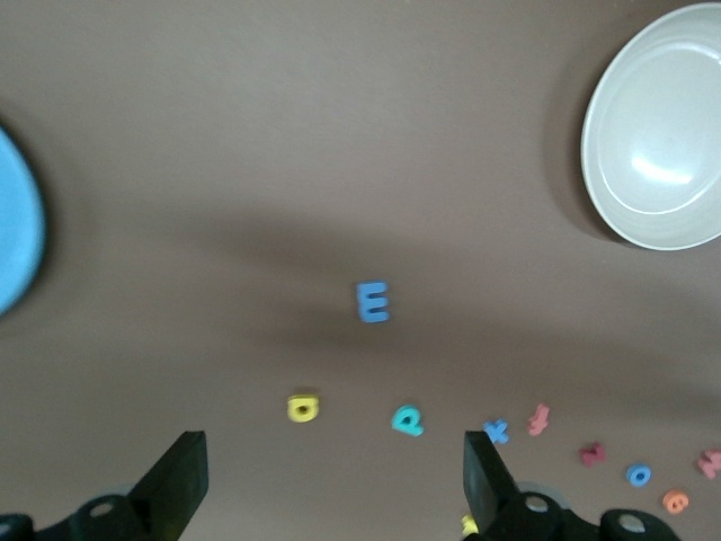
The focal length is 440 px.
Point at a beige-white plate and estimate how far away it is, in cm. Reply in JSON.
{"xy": [665, 141], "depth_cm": 38.9}
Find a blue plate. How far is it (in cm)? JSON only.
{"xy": [17, 225], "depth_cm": 32.3}
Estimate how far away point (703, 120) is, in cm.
38.7
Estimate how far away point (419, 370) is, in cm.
42.1
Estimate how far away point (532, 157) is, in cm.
38.1
